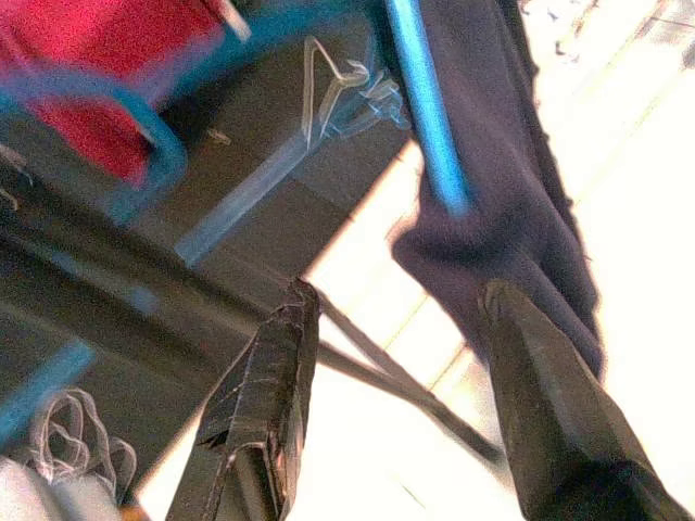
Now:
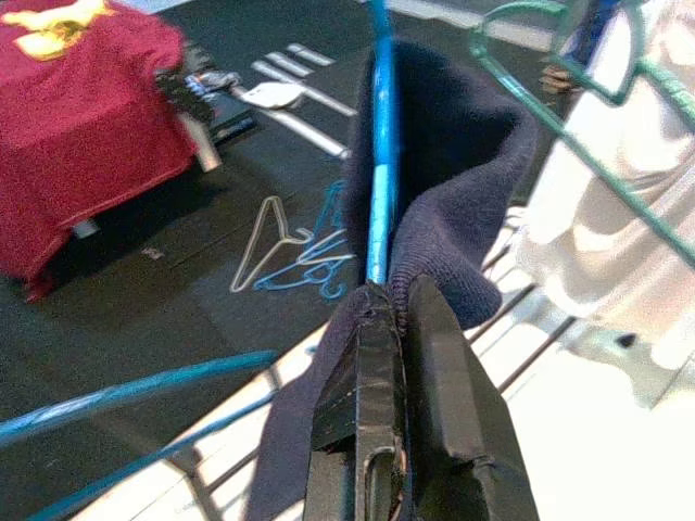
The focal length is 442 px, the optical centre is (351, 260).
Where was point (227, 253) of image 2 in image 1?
[289, 111]
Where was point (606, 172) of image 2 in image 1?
out of view
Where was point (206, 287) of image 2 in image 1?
[282, 149]
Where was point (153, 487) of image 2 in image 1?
hidden
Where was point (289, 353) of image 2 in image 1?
[381, 183]
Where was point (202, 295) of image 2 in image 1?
[281, 158]
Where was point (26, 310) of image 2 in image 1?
[139, 220]
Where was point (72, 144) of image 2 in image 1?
[106, 45]
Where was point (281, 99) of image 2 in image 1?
out of view
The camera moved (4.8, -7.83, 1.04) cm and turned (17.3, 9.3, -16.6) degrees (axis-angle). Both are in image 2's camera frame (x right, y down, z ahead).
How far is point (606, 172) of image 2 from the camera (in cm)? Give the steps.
Match in image 1: out of view, so can't triangulate
Estimated depth ≈ 67.1 cm
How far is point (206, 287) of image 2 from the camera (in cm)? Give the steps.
Match in image 1: (282, 149)
Lens distortion: small
Corrected for the turn = (282, 149) rotated by (-17.3, -9.3, 16.6) degrees = (226, 256)
Shift in y = 256 − 287 = -31 px
Pixels from centre = 256 − 260 = -4 px
Depth = (focal length × move down − pixels from centre × move ahead) ÷ shift = (442 × (-7.83) − (-4) × 1.04) ÷ (-31) = (-3460.86 − (-4.16)) ÷ (-31) = -3456.7 ÷ (-31) = 111.5 cm
